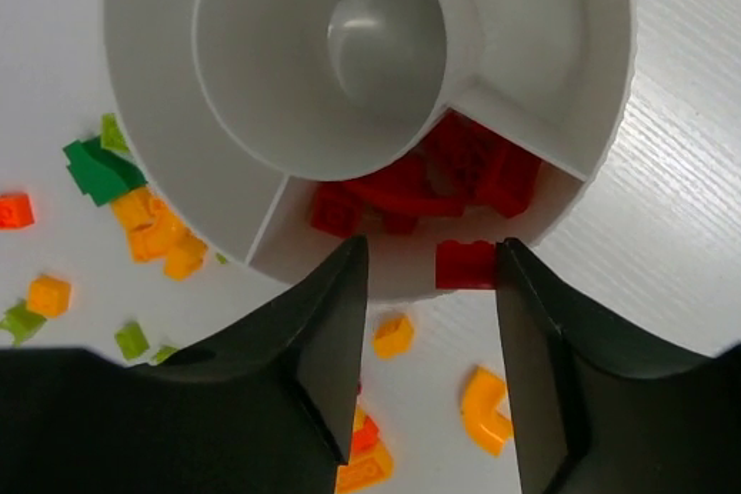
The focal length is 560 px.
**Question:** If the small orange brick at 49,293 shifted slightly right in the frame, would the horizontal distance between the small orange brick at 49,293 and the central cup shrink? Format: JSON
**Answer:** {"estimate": "yes"}

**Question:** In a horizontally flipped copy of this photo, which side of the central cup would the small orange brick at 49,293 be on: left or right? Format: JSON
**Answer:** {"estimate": "right"}

